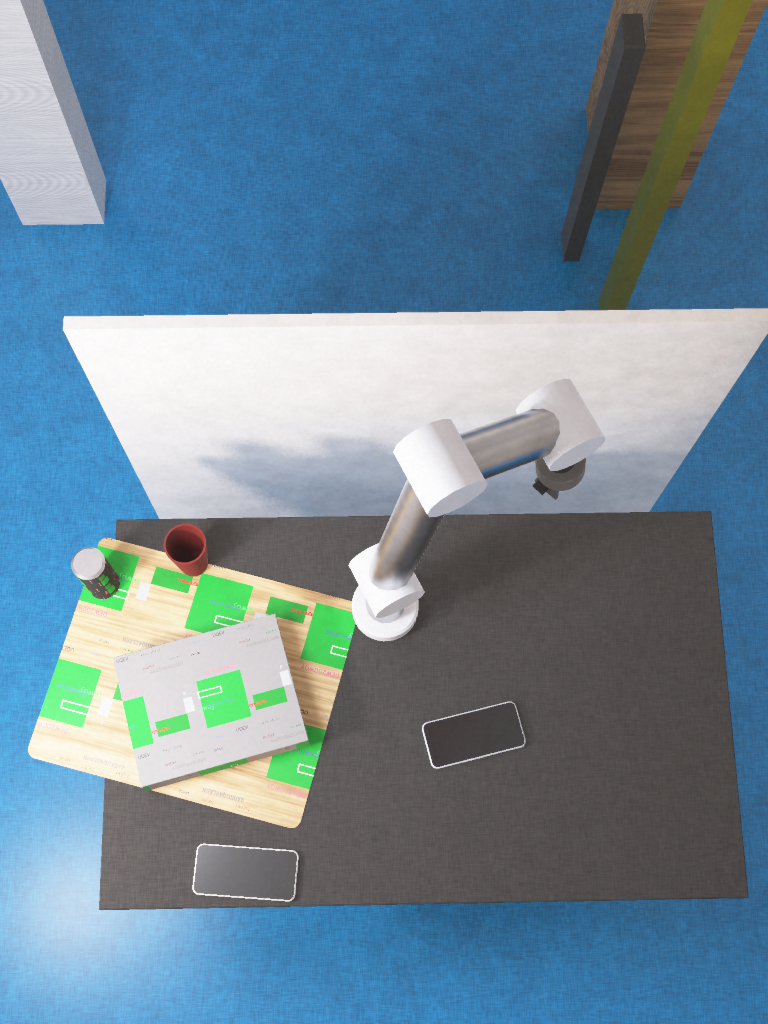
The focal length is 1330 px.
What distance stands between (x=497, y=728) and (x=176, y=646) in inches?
20.68

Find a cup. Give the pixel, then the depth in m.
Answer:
(187, 549), 2.186 m

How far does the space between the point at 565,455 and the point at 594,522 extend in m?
0.568

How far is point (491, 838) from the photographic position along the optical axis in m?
2.067

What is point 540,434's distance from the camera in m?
1.652

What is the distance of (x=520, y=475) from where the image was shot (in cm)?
253.1

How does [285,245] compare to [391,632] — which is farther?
[285,245]

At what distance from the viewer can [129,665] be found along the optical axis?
208.4 centimetres

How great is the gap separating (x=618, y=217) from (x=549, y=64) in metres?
0.450

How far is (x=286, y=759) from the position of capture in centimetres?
209.9

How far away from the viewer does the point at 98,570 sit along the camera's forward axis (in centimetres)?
205.1

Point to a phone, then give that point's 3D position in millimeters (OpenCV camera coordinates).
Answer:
(473, 735), at (142, 355, 2107)

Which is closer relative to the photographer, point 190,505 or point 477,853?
point 477,853

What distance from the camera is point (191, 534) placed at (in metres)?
2.130

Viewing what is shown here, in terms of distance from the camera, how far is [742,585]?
2.876 metres

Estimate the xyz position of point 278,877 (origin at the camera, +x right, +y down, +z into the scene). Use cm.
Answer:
(-16.2, 56.1, 203.8)

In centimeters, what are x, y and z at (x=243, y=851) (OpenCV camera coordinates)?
(-21.7, 52.4, 204.9)

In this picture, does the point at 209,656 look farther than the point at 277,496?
No

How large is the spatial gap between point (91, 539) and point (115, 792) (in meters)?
0.920
